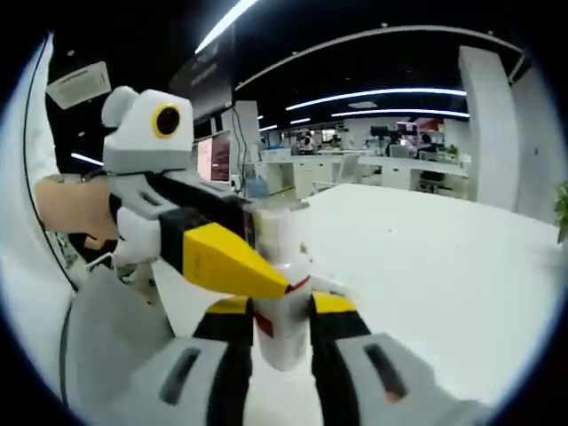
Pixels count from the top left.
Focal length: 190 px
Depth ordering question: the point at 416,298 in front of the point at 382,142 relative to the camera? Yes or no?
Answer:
Yes.
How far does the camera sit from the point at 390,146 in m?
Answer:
3.29
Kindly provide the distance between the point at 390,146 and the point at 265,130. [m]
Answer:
3.62
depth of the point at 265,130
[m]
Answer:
5.32
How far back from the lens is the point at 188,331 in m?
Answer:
0.25
